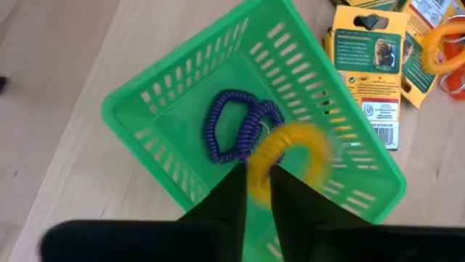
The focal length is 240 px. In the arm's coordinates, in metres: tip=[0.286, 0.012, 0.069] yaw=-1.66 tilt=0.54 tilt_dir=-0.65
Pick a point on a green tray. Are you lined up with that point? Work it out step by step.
Green tray: at (166, 105)
Where the gripper would land: (217, 168)
Offset right in the picture ≈ -0.039 m
Offset up in the picture ≈ 0.046 m
Picture right, in the arm's axes = (cos(yaw), sin(yaw)) = (cos(-1.66), sin(-1.66)) = (-0.089, -0.996)
Picture up, in the arm's axes = (-sin(yaw), cos(yaw)) = (0.996, -0.089)
Move = offset right × picture right + offset up × picture up = -0.039 × (-0.089, -0.996) + 0.046 × (0.996, -0.089) = (0.049, 0.035) m
Target = tip + move = (0.286, 0.012) + (0.049, 0.035) = (0.335, 0.047) m
Distance to move = √(0.049² + 0.035²) = 0.060 m
Lined up (within 0.02 m)? 0.060 ≥ 0.02, so no
